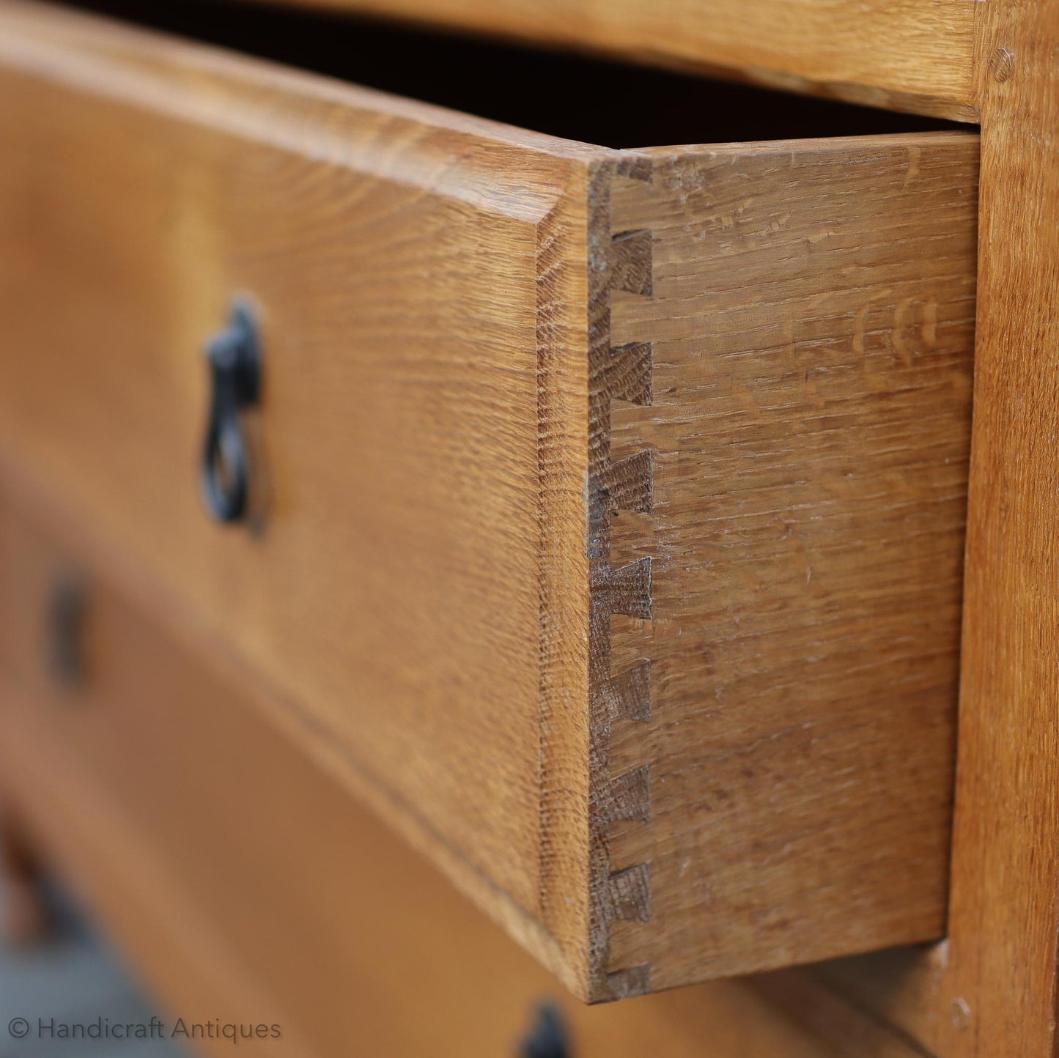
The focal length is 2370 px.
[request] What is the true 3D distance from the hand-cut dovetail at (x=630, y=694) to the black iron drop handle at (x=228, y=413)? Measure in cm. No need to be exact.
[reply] approx 20 cm
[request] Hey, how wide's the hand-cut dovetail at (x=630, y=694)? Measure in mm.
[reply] Close to 14 mm.
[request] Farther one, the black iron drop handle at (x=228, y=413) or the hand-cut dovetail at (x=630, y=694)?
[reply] The black iron drop handle lies farther out.
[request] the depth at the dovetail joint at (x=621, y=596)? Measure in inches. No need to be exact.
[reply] 21 in.
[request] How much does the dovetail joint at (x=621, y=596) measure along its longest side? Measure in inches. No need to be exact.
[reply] That's around 7 in.
